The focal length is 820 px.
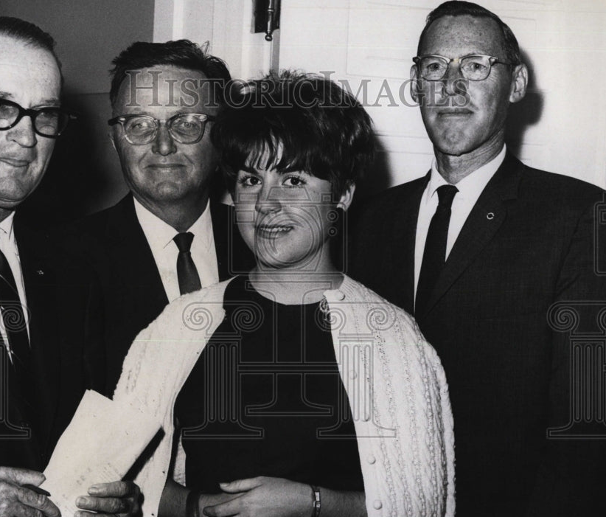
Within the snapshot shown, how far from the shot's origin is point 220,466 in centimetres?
137

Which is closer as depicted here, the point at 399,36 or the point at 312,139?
the point at 312,139

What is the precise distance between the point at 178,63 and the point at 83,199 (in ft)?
1.04

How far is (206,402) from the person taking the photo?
141cm

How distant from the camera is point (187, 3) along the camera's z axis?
174cm

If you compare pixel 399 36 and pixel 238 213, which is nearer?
pixel 238 213

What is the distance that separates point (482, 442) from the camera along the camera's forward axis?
4.86ft

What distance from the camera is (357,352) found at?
141 centimetres

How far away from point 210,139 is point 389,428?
2.00 ft

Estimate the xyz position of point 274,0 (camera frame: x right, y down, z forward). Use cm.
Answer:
(-6, -57, 180)

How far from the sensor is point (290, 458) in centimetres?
137

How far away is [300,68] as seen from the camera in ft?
5.72

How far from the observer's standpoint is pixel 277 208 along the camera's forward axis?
1.41 m

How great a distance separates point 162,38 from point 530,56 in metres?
0.77

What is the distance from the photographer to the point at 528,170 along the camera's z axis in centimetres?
156

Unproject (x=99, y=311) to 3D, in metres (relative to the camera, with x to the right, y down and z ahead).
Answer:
(-0.37, 0.10, 1.48)

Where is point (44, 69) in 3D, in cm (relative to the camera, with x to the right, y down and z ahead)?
(-45, -33, 141)

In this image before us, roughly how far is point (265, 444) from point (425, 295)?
15.9 inches

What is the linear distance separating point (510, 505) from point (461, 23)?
0.89 m

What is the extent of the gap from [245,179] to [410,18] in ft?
1.92
